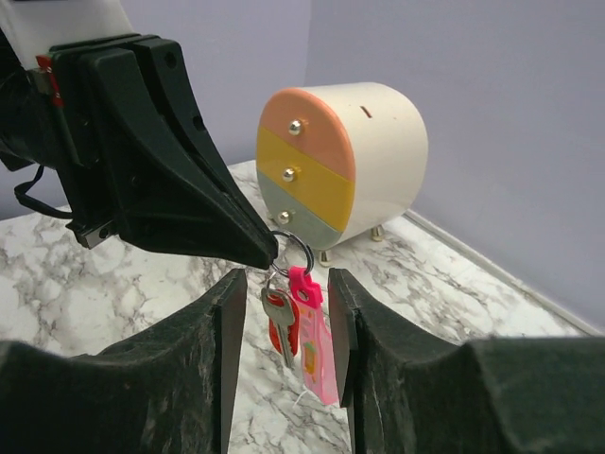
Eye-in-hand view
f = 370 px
The red key at pixel (293, 330) lies ahead of the gripper tips, along the gripper axis, by 1 centimetre.
The picture puts the silver key at pixel (282, 314) at a depth of 21 centimetres.
